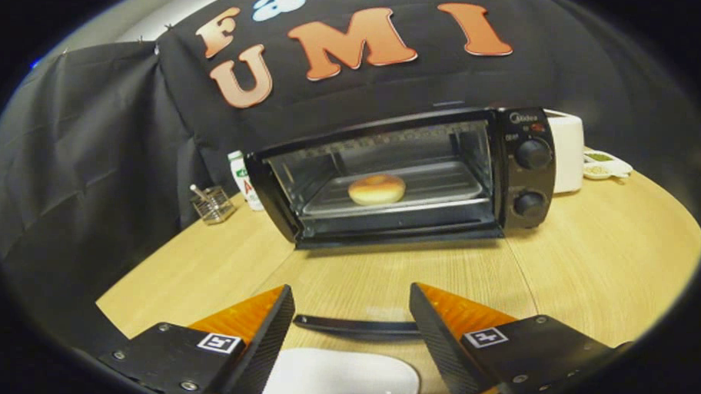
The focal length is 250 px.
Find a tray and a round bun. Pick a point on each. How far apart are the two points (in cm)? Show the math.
Tray: at (442, 184), depth ≈ 33.3 cm
Round bun: at (377, 189), depth ≈ 33.9 cm
Gap in the image plane ≈ 9.2 cm
Depth gap = 33.9 - 33.3 = 0.6 cm
Distance = sqrt(gap in the image plane^2 + depth gap^2) = sqrt(9.2^2 + 0.6^2) = 9.2 cm
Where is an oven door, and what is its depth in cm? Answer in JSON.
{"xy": [361, 276], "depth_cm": 30.7}
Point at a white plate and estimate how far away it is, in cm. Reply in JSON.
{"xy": [338, 385], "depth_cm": 15.9}
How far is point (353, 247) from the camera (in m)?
0.374
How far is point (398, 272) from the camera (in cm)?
29.7
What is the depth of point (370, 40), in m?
0.623
